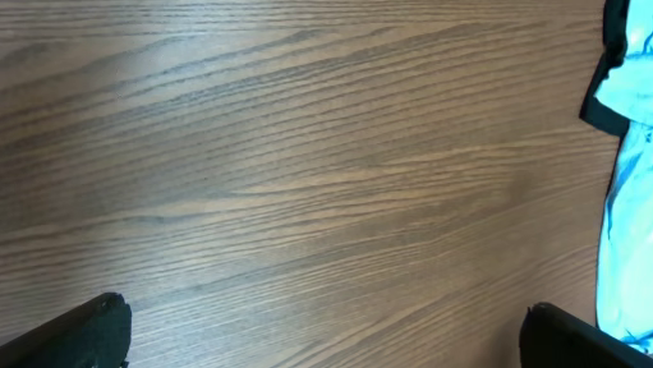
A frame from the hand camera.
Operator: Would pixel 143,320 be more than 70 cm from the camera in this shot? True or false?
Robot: False.
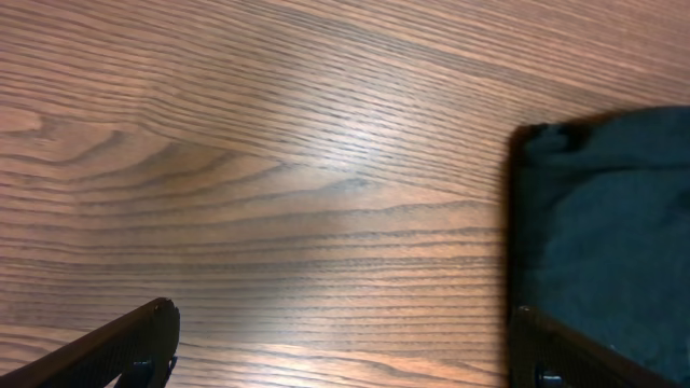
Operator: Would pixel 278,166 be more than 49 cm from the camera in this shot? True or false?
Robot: False.
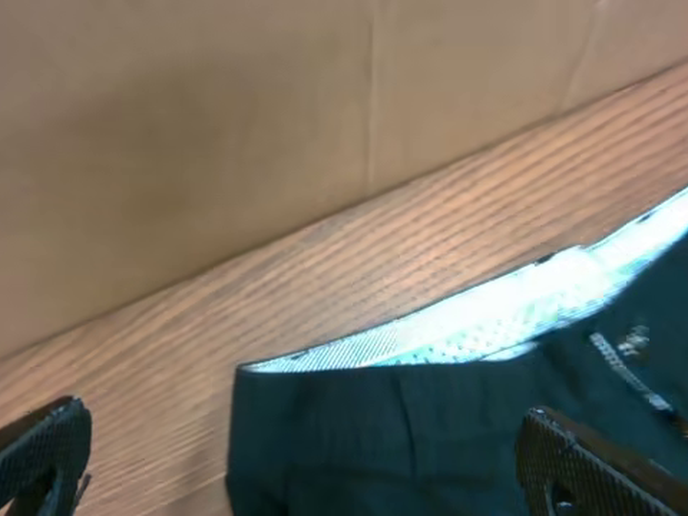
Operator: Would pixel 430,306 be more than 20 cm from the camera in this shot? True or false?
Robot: True.
